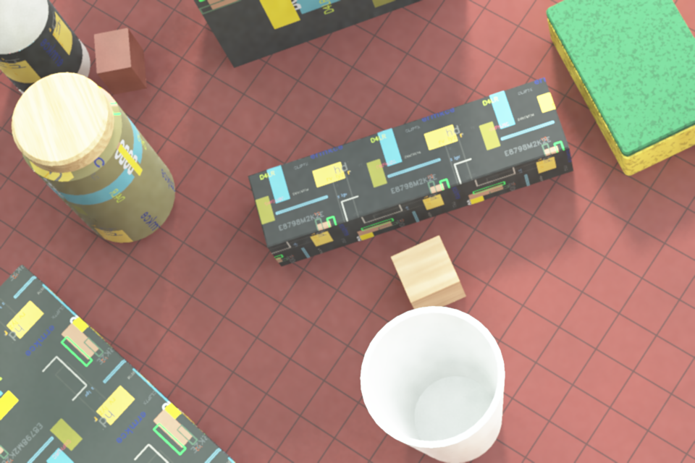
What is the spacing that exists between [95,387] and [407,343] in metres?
0.194

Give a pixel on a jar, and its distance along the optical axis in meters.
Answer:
(93, 157), 0.973 meters

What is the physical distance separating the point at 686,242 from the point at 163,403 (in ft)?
1.041

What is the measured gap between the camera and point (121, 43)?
3.600 ft

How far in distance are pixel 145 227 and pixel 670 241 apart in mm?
314

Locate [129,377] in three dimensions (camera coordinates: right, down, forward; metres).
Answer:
(-0.127, 0.085, 1.027)

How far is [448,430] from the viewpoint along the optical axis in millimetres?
1010

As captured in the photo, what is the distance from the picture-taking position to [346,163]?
1.037 meters

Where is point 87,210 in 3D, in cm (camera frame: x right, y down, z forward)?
(-15.2, -1.2, 102.9)

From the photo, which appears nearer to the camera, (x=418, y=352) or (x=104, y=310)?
(x=418, y=352)

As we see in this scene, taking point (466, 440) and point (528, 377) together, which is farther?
point (528, 377)

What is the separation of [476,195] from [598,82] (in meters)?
0.098

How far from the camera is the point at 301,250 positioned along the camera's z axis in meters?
1.049

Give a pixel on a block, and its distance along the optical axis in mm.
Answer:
[120,61], 1093 mm

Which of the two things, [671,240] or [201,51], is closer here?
[671,240]

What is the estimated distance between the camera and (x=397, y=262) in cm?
102.0

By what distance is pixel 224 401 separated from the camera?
1.045 m

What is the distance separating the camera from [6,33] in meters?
1.040

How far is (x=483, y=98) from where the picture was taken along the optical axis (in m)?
1.035
